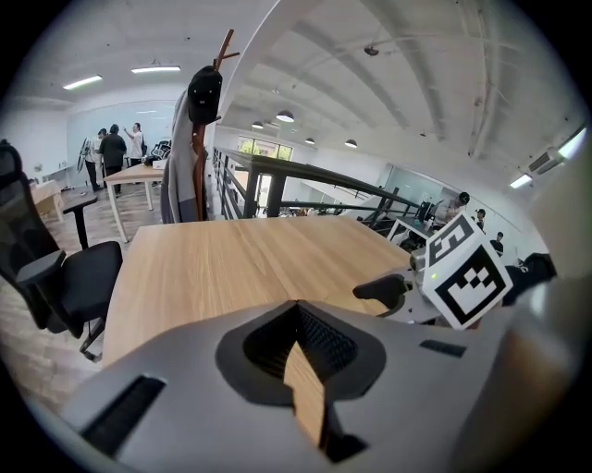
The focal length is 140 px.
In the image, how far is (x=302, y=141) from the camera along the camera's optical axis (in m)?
6.111

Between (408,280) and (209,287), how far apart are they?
1.214ft

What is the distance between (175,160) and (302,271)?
771 mm

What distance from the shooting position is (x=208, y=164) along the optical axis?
4.020 m

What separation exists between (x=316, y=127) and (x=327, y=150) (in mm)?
1266

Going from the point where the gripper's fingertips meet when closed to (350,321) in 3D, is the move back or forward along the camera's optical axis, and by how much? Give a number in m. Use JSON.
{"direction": "back", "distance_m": 0.042}

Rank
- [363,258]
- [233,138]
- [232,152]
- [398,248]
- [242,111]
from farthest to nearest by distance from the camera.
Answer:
1. [233,138]
2. [242,111]
3. [232,152]
4. [398,248]
5. [363,258]

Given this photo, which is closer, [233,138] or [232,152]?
[232,152]

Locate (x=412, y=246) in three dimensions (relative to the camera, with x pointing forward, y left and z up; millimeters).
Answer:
(2771, -2826, -318)

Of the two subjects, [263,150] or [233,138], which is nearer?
[233,138]

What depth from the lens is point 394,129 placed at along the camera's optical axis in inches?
154.10

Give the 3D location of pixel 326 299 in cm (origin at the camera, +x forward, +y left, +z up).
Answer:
(31.8, -7.6, -16.4)

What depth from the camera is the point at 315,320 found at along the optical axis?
0.252 feet

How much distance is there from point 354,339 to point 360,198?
6479 millimetres

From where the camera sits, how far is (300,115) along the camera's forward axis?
16.503ft

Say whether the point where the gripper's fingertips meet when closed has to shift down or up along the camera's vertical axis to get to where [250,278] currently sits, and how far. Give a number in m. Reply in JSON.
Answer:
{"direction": "down", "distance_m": 0.059}

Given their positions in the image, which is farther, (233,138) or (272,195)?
(233,138)

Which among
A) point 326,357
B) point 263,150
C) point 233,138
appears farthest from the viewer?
point 263,150

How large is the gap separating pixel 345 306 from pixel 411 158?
20.672 feet

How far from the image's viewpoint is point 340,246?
564 mm

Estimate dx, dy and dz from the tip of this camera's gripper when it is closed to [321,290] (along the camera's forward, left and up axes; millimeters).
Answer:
(232, -60, -96)

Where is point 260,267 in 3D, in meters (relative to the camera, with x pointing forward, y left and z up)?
(0.363, 0.094, -0.093)

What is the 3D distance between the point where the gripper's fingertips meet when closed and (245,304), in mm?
212

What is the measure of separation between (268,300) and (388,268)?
1.602ft

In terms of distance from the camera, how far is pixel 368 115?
3.782 m

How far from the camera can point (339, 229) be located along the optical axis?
0.719 meters

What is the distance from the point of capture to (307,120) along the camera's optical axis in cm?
541.1
